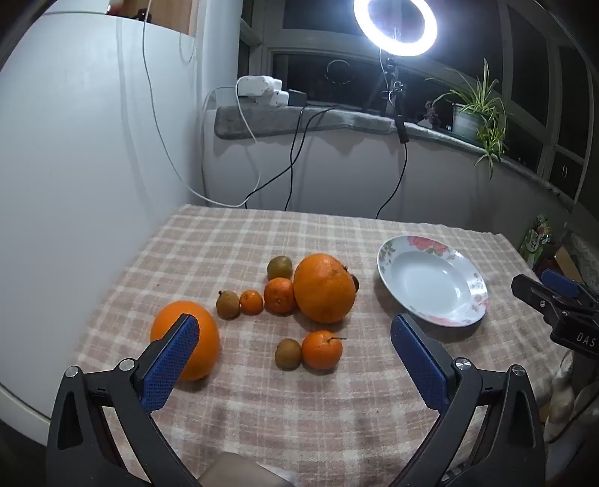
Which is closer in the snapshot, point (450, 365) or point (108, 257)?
point (450, 365)

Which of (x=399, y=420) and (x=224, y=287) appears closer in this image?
(x=399, y=420)

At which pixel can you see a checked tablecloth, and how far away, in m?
(262, 412), 0.157 m

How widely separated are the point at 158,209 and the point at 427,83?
4.665ft

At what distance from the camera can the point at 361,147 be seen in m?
0.502

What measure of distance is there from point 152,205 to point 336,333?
1.218 ft

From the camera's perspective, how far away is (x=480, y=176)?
0.495 meters

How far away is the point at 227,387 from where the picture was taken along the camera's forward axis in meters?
0.172

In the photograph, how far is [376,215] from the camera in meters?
0.610

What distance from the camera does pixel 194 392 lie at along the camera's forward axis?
6.44 inches

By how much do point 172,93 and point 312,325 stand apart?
48.2cm

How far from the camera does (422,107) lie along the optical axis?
97.0cm

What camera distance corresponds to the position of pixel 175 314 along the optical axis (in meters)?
0.170

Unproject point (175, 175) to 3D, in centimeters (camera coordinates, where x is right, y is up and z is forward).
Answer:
(-25.4, 15.6, 42.4)

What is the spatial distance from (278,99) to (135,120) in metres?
0.322

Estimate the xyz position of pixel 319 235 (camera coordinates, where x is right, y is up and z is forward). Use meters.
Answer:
(0.041, 0.022, 0.380)

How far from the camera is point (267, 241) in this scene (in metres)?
0.361

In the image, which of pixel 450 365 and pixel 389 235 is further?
pixel 389 235
